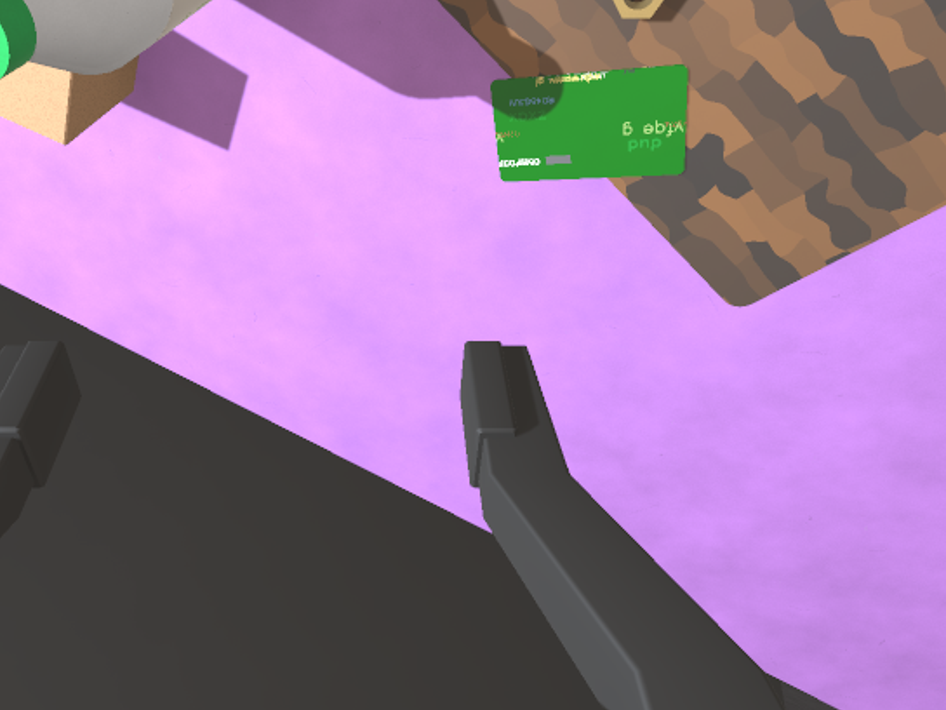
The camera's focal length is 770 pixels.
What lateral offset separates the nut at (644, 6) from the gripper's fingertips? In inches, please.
right by 5
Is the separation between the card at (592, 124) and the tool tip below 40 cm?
Yes.
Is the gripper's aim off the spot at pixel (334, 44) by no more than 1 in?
No.
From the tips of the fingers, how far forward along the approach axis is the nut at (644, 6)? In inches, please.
9
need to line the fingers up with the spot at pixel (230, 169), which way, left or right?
left
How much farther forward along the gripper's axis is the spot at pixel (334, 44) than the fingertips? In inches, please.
10
